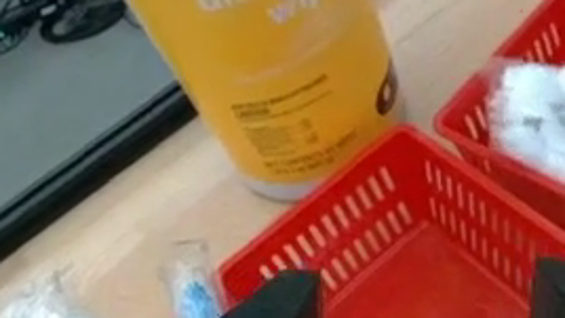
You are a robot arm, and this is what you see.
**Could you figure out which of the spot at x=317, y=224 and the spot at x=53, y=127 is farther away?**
The spot at x=53, y=127.

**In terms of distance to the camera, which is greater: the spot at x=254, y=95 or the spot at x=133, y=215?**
The spot at x=133, y=215.

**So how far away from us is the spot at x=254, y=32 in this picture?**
28.8cm.

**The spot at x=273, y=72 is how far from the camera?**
30.6cm.

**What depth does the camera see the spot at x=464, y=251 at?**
31.8cm.

